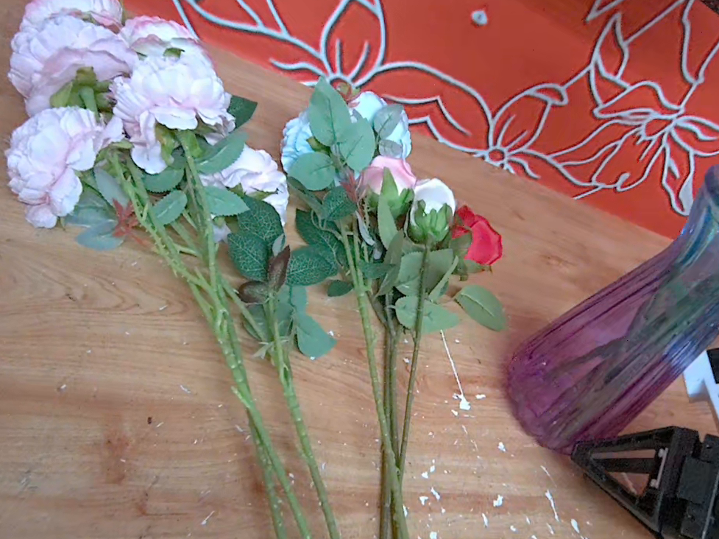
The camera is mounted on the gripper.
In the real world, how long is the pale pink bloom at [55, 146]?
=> 6.3 cm
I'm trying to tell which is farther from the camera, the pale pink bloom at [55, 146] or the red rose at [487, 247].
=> The red rose
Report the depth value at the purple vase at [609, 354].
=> 38.3 cm
